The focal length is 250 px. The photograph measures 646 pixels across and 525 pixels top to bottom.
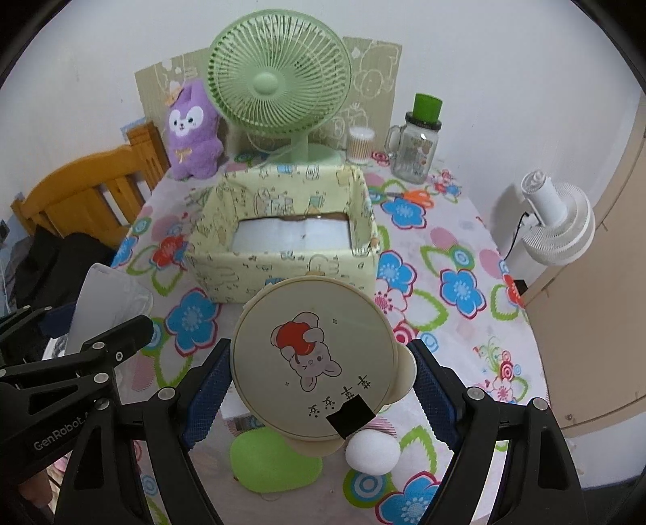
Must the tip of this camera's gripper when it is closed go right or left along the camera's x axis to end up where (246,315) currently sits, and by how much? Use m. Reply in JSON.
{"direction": "left", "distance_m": 0.035}

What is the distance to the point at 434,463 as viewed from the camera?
0.633 feet

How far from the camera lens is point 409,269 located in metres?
0.340

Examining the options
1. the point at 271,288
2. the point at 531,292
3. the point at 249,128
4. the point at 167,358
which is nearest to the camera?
the point at 271,288

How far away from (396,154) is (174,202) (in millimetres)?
466

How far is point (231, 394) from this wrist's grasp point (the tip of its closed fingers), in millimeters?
149

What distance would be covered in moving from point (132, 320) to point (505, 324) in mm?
418

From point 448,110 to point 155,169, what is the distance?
74.2 centimetres

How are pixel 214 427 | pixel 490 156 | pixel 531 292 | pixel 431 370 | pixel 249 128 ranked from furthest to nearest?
pixel 531 292 → pixel 490 156 → pixel 249 128 → pixel 214 427 → pixel 431 370

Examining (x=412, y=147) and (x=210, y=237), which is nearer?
(x=210, y=237)

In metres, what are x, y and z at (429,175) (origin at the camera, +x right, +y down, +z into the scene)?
(0.248, -0.229, 0.496)

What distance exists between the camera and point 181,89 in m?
0.352

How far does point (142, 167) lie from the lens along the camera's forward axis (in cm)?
47.4

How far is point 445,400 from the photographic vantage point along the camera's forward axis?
0.070 metres

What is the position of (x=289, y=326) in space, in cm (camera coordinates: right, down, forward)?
(-1.3, 2.1, 10.5)

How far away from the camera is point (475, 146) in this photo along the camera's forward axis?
515 millimetres

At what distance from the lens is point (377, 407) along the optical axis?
9.3 cm

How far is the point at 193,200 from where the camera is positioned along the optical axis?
1.405 feet

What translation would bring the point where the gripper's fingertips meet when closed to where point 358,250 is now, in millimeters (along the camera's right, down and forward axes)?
(34, -60, 98)

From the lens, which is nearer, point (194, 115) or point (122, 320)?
point (122, 320)

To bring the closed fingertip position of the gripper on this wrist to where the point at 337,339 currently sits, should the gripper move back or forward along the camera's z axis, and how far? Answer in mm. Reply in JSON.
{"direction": "back", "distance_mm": 28}

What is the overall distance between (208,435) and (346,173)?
0.364 metres

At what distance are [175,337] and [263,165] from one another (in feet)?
1.213

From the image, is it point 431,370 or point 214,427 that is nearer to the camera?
point 431,370

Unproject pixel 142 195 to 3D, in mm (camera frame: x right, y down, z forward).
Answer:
(-547, -247, 589)

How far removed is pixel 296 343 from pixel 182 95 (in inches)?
22.12

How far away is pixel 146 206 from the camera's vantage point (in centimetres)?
42.5
